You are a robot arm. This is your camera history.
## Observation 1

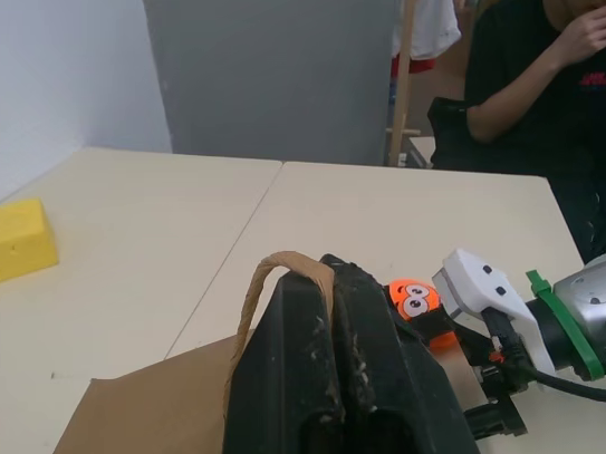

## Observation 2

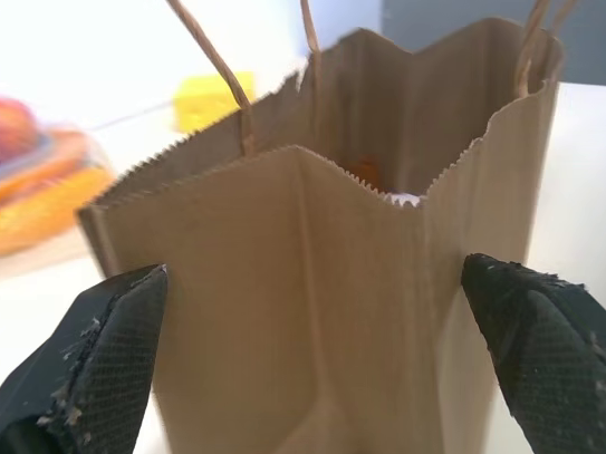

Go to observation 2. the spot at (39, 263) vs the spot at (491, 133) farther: The spot at (39, 263)
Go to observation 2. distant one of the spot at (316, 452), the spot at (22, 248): The spot at (22, 248)
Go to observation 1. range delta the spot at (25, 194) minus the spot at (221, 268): 15.4 cm
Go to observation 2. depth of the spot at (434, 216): 9.0 cm
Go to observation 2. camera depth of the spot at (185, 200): 10.2 cm
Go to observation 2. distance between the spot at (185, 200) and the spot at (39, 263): 30.5 cm
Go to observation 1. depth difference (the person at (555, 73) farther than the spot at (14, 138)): 31.0 cm
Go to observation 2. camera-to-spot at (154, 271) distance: 9.1 cm
